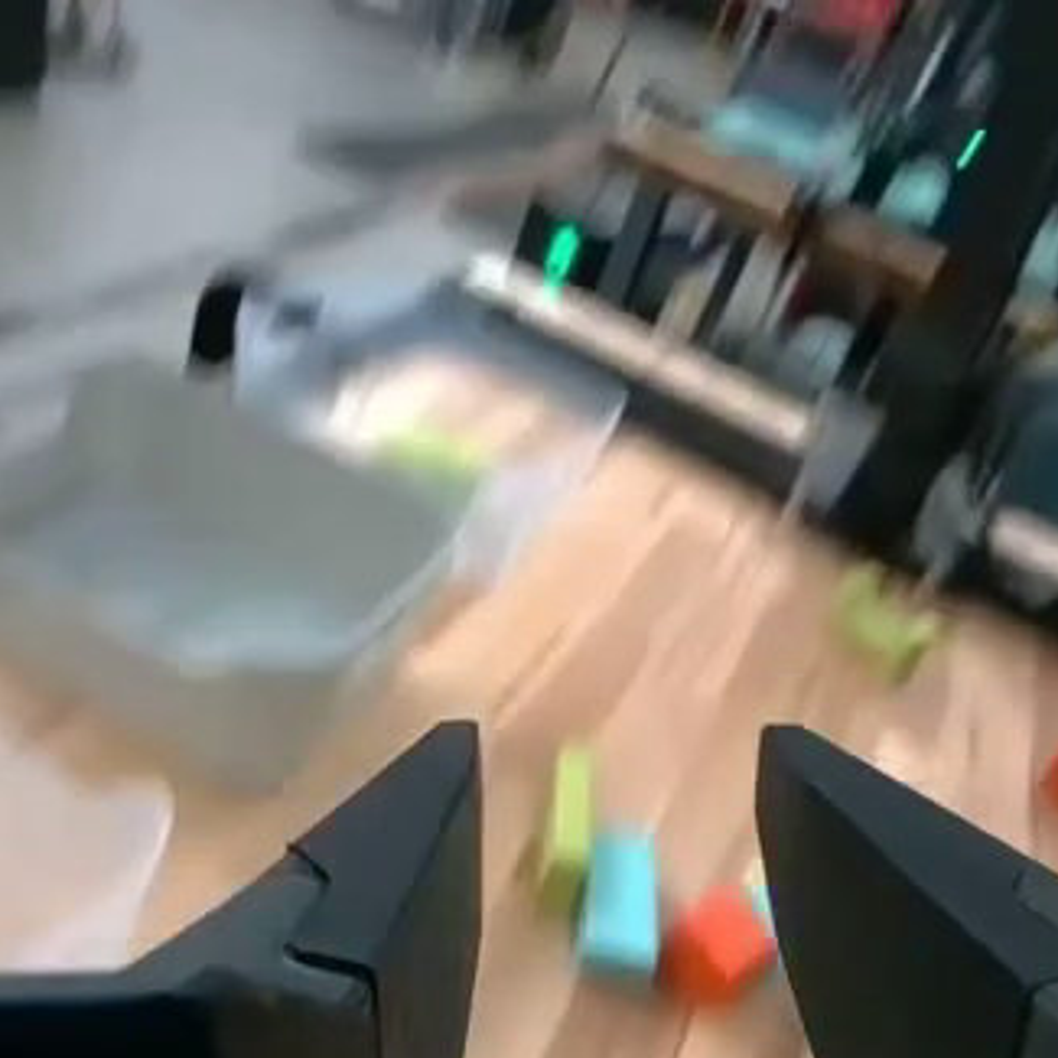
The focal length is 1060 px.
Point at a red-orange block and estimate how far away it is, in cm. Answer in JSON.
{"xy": [721, 945], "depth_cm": 39.2}
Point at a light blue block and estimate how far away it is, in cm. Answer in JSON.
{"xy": [620, 913], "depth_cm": 40.8}
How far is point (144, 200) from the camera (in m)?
3.076
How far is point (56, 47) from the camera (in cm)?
380.7
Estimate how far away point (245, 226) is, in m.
3.135
